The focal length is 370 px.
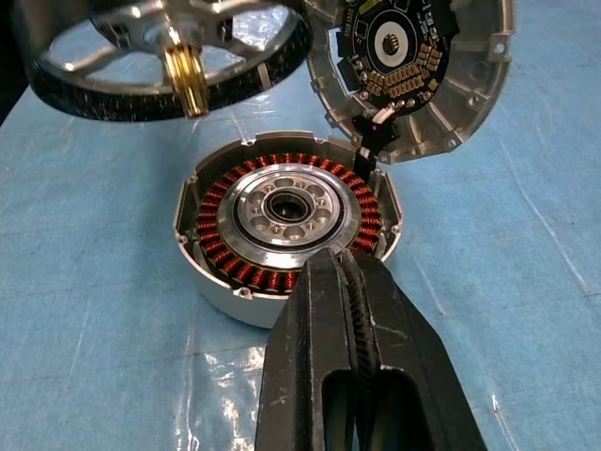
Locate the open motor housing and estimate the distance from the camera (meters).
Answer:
(287, 220), 0.153 meters

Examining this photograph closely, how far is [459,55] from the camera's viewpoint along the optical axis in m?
0.121

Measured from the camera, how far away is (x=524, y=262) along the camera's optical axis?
17.7cm

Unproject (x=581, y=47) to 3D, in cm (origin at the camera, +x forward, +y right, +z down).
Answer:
(31.9, 25.2, -15.7)

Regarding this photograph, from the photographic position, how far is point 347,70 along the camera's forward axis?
162 millimetres

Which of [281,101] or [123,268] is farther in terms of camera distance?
[281,101]

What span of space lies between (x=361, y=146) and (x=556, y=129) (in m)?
0.165

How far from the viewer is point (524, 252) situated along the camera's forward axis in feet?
0.593

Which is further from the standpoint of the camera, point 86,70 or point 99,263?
point 99,263

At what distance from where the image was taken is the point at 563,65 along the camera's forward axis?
0.300m

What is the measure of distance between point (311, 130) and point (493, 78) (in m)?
0.138

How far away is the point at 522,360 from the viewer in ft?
0.482

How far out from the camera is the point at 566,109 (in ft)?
0.851

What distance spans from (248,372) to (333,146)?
0.109m

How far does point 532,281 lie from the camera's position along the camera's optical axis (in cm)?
17.0

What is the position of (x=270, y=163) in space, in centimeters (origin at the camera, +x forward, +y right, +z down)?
(17.7, -1.1, -3.0)

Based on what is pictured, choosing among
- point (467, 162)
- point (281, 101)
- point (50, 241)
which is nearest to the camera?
point (50, 241)

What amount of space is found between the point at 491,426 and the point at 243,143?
154mm
